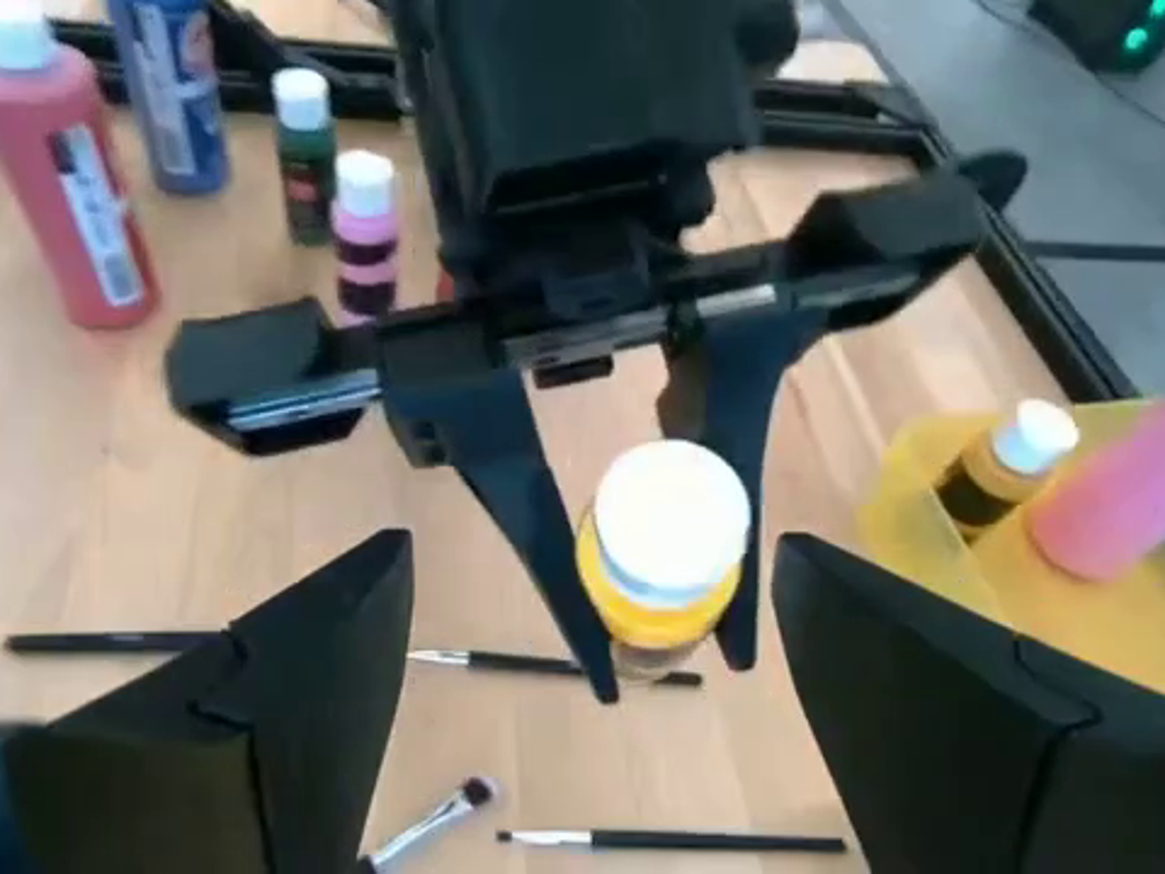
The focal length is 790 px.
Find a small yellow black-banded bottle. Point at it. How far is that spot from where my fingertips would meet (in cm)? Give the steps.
Where the fingertips would meet: at (604, 565), depth ≈ 10.9 cm
Small yellow black-banded bottle: at (1003, 464), depth ≈ 35.3 cm
Forward = object depth - fingertip depth = 35.3 - 10.9 = 24.4 cm
Right of the fingertips ≈ 20.4 cm
Down from the fingertips ≈ -0.3 cm
Total distance = √(forward² + right² + down²) = √(24.4² + 20.4² + (-0.3)²) = 31.8 cm
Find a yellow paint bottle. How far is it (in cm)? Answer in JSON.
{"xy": [668, 518], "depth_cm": 13.7}
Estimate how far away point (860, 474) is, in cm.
44.0
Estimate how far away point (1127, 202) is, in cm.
237.3
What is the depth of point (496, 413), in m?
0.165
